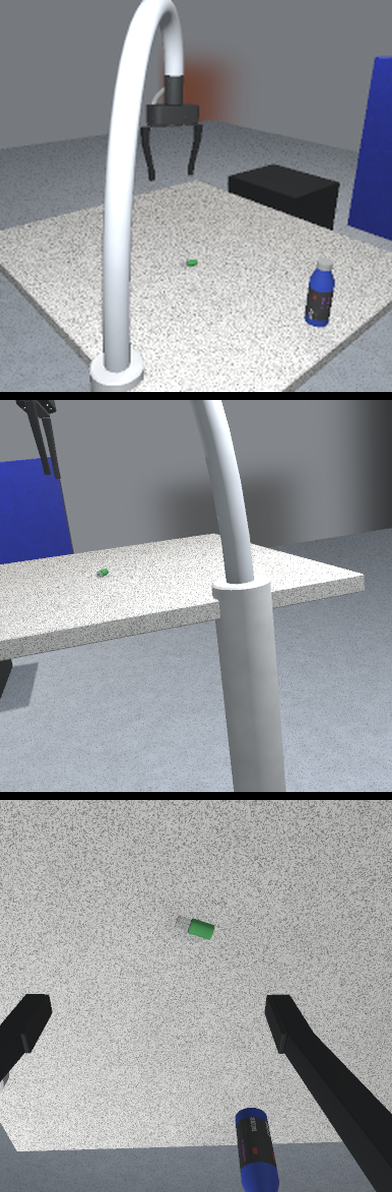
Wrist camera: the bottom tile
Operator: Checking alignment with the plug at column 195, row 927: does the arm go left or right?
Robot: right
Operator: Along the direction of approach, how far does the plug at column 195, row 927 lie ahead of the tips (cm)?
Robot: 20.3
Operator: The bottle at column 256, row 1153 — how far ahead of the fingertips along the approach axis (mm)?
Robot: 158
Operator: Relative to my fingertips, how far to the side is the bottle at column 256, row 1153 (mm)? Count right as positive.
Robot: 110
